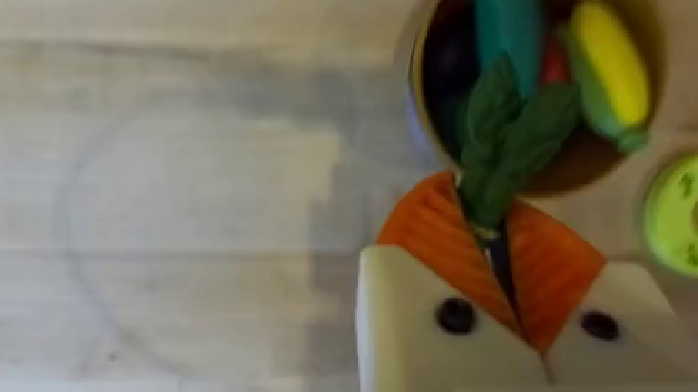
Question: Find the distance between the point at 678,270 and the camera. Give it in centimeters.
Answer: It's about 38.5 centimeters away.

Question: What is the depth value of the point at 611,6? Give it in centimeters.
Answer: It's about 32.8 centimeters away.

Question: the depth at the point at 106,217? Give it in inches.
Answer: It's roughly 14.5 inches from the lens.

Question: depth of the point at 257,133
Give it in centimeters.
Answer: The point at 257,133 sits about 37.8 centimeters away.

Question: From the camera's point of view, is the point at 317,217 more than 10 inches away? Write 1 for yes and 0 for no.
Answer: 1

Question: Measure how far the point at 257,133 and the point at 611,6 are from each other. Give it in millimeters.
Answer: 246 millimeters or so.

